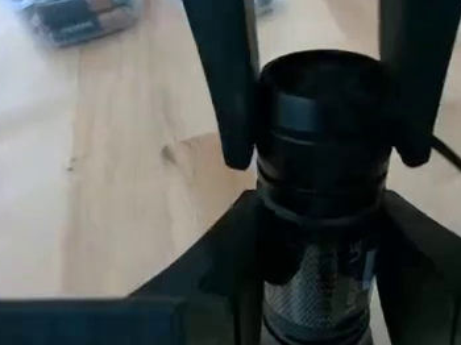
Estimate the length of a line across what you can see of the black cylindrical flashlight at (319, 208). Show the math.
Physical span ≈ 2.3 cm
Opposite edges: (268, 208), (379, 208)
Span in the image = 379 - 268 = 111 px
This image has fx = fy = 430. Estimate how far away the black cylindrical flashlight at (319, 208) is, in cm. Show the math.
Depth = focal length × physical span / span in the image = 430 × 2.3 / 111 = 8.9 cm
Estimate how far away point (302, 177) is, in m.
0.082
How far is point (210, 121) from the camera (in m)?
0.237
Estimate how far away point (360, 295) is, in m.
0.094
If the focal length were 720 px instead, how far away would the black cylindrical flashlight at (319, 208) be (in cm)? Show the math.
Depth = focal length × physical span / span in the image = 720 × 2.3 / 111 = 14.9 cm
